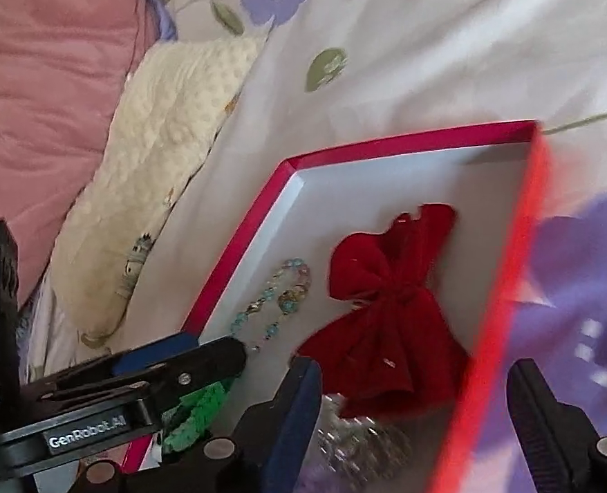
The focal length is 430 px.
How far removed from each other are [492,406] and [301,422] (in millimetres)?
99

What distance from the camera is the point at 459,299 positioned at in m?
0.19

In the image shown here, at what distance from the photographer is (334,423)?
0.18 m

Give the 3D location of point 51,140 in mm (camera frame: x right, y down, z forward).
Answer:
(-395, -156, 556)

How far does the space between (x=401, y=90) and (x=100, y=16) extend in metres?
0.56

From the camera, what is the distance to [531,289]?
0.17 metres

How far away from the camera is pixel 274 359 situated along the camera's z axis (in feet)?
0.84

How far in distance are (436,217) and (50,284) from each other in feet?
2.05

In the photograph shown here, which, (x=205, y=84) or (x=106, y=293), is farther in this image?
(x=205, y=84)

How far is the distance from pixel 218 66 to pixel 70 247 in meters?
0.32

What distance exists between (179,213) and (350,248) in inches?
12.43

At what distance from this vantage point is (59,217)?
58.2 centimetres

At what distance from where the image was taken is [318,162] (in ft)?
1.08

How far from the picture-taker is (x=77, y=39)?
0.56m

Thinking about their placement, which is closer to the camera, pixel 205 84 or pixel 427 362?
pixel 427 362

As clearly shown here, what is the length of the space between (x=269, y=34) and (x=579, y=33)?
42.8cm

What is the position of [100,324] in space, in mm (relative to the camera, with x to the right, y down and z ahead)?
(-239, 85, 448)

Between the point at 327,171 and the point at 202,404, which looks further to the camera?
the point at 327,171

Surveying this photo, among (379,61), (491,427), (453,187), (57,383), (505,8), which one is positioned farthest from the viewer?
(379,61)

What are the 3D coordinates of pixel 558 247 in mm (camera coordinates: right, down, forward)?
(118, 0, 174)

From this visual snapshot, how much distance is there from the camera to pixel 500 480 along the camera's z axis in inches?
5.36

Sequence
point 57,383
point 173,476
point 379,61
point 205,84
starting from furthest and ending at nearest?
1. point 205,84
2. point 379,61
3. point 57,383
4. point 173,476

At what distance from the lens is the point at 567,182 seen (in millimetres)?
189
